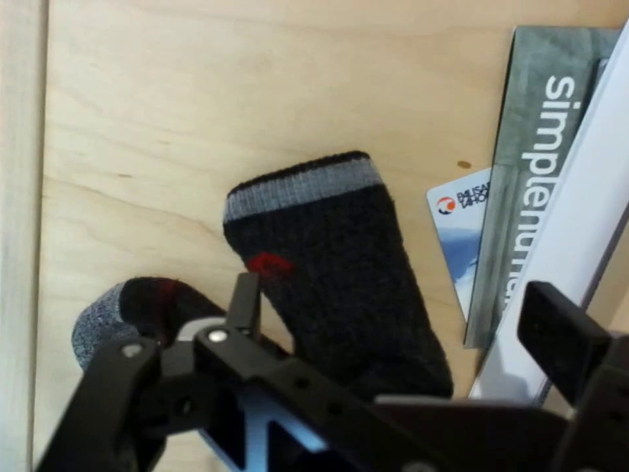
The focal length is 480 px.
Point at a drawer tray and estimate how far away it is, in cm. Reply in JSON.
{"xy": [149, 130], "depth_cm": 21.7}
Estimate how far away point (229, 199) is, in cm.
21.8
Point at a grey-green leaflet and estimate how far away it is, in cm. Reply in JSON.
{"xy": [533, 130], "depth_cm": 21.7}
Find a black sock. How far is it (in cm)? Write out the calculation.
Location: (346, 262)
Endpoints: (277, 313), (411, 268)
Span in pixels = sqrt((411 - 277)**2 + (313 - 268)**2) = 141 px
Real span ~ 6.1 cm
Distance = focal length * real span / span in pixels = 480 * 6.1 / 141 = 20.8 cm
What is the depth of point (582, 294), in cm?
23.8
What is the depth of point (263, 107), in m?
0.215
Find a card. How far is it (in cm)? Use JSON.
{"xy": [458, 223], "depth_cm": 23.4}
